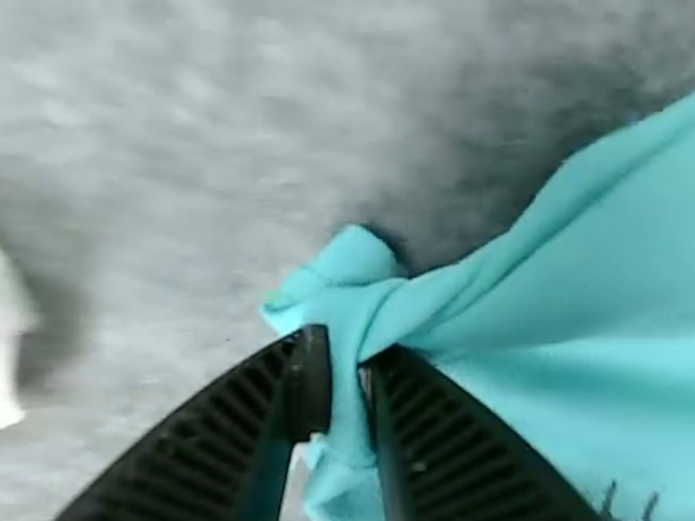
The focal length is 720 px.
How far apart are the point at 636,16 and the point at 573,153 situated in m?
0.03

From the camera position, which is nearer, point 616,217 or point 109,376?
point 616,217

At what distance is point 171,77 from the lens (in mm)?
131

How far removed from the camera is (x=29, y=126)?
5.40 inches

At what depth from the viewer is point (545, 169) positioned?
5.55 inches

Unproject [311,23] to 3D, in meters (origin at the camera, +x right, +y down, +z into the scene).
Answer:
(-0.006, -0.041, 0.125)

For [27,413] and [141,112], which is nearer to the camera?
[141,112]

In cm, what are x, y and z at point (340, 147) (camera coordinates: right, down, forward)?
(-0.1, -2.2, 13.9)

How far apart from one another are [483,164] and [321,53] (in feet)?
0.13

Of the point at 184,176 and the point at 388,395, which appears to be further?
the point at 184,176

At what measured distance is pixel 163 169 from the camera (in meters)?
0.14

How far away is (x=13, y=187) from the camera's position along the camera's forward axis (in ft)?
0.47

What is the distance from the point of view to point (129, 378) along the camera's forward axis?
17.5 centimetres

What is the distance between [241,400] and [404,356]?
0.03 m

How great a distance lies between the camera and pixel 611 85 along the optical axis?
0.431 ft

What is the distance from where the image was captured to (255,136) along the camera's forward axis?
0.452ft

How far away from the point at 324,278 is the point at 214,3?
0.06 metres
